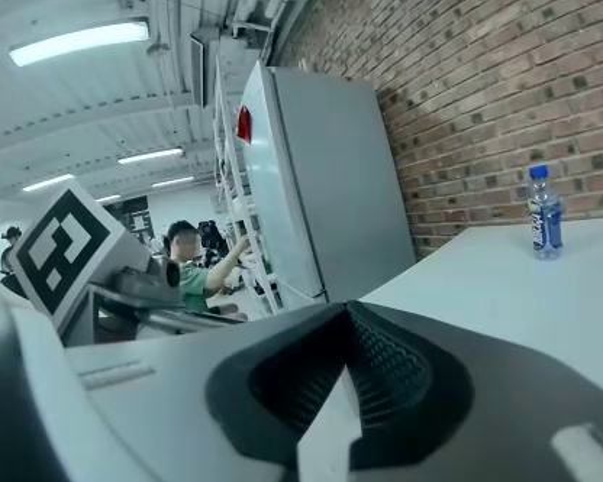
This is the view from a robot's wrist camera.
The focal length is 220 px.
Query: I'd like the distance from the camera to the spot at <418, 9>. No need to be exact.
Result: 50 centimetres
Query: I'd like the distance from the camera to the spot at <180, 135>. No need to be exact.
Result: 346 centimetres
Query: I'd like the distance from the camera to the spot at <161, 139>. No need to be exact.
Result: 345 centimetres
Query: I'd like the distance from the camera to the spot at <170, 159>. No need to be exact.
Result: 366 centimetres
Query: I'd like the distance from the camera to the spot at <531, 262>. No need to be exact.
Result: 33 centimetres
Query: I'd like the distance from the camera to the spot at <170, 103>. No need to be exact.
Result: 232 centimetres
